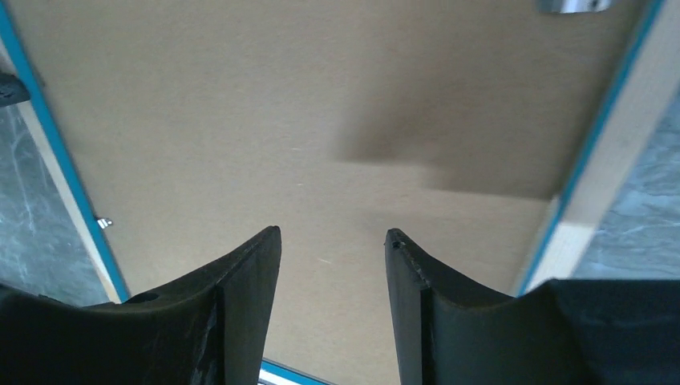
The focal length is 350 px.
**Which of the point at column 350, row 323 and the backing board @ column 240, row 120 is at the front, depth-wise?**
Closer: the backing board @ column 240, row 120

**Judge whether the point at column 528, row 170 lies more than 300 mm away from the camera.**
no

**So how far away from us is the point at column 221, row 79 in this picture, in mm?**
Roughly 183 mm.

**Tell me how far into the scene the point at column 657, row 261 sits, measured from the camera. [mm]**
Its depth is about 163 mm.

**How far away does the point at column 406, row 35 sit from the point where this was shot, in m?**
0.143 m from the camera.

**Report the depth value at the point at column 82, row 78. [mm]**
215 mm or so.

